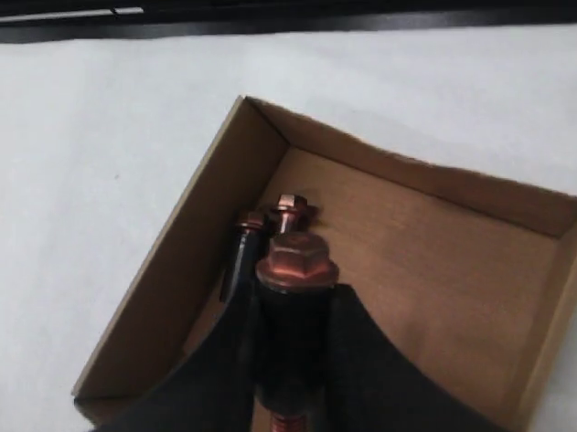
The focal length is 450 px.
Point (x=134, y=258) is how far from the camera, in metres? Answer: 0.258 m
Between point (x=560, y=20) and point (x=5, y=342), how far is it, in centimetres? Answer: 34.8 cm
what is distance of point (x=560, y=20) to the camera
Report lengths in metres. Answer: 0.203 m
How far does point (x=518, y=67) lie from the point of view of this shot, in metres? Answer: 0.206 m
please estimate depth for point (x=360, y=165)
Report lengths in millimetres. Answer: 210 mm
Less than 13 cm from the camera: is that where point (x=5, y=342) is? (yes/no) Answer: no
